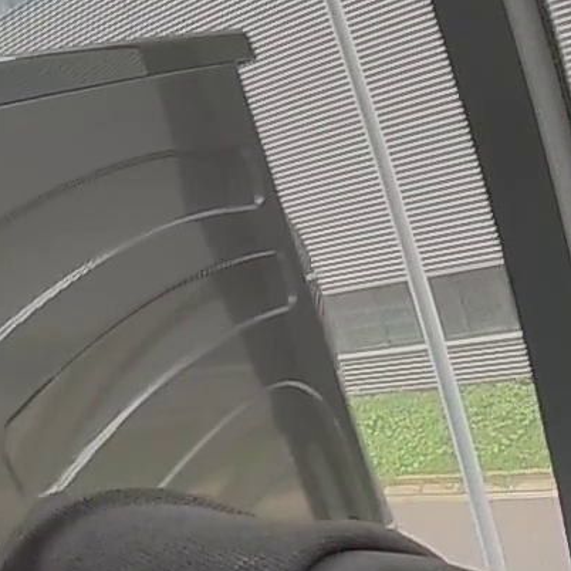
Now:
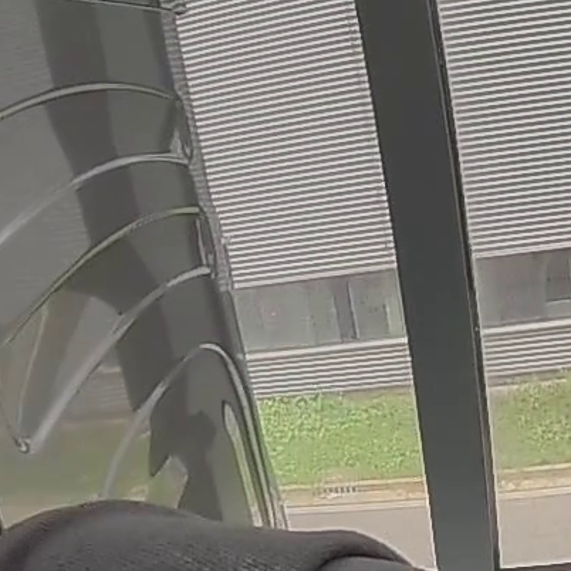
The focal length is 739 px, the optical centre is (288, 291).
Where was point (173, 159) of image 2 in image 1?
[233, 211]
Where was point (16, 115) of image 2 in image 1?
[25, 215]
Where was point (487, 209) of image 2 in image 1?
out of view
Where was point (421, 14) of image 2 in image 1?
[505, 20]
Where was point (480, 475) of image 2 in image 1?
out of view
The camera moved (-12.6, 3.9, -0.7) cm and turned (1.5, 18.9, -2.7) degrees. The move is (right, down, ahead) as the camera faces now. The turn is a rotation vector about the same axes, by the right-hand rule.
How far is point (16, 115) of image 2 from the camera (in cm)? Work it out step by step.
Same point in image 1: (25, 215)
Lens distortion: too large to triangulate
Depth by eye ≈ 31.8 cm
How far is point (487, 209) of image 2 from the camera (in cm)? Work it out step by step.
Same point in image 1: out of view, so can't triangulate
Depth by eye ≈ 78.8 cm
